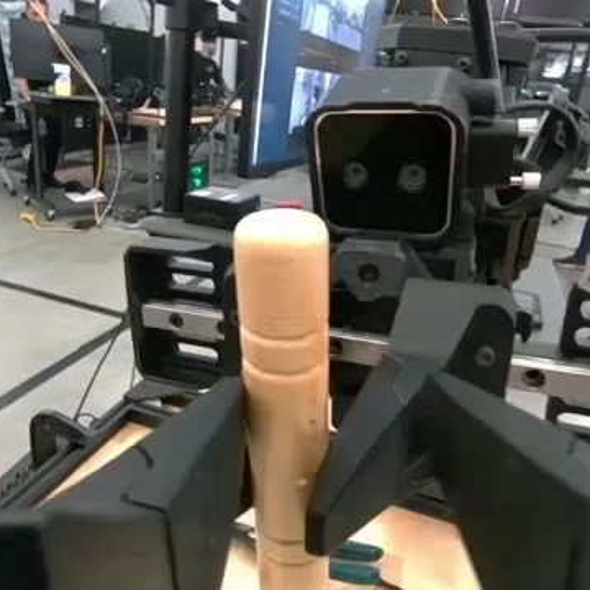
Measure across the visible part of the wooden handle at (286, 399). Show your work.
Actual size: about 1.5 cm
Edges: (248, 399), (328, 399)
Size in pixels = 328 - 248 = 80 px
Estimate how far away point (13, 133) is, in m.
4.332
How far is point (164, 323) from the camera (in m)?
0.197
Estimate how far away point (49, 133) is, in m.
4.118
